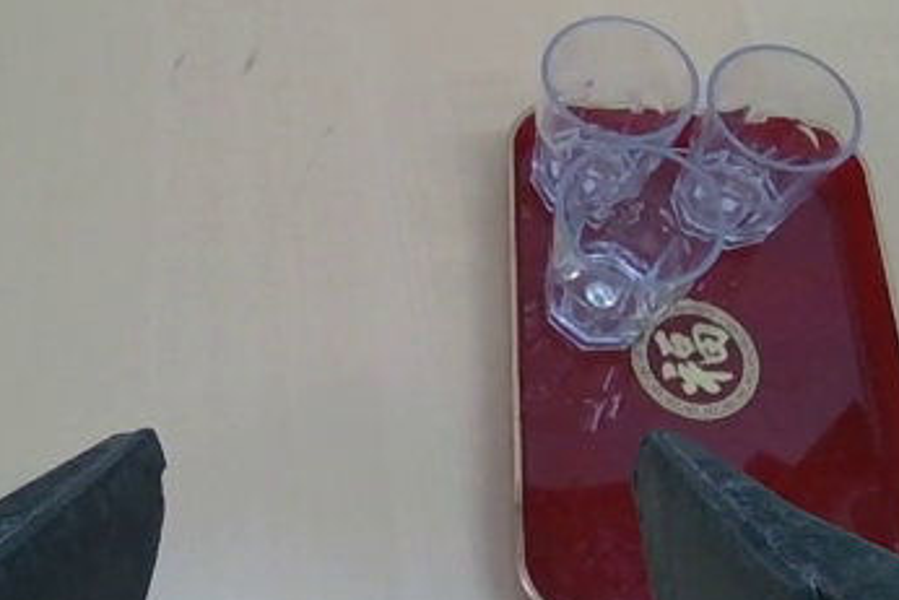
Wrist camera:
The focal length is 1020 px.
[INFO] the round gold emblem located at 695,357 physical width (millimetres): 50
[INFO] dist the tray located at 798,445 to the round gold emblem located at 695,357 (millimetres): 55
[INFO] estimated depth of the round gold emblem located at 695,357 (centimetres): 43
